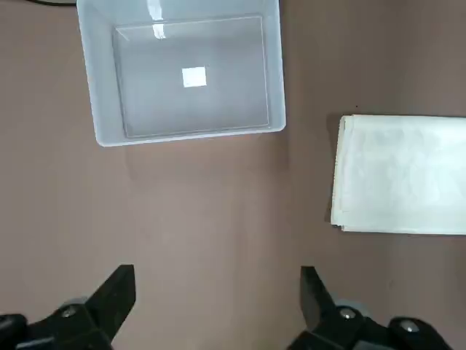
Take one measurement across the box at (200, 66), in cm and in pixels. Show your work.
Physical size ≈ 32.5 cm
Opposite edges: (87, 73), (282, 61)
Size in the image = √((282 − 87)² + (73 − 61)²) = 195 px
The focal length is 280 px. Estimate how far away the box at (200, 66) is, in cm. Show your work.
Distance = focal length × physical size ÷ size in the image = 280 × 32.5 ÷ 195 = 46.7 cm
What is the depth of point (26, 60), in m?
0.555
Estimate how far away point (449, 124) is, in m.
0.566
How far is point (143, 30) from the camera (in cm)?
54.9
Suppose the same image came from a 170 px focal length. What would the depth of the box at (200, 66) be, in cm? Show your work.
Distance = focal length × physical size ÷ size in the image = 170 × 32.5 ÷ 195 = 28.3 cm
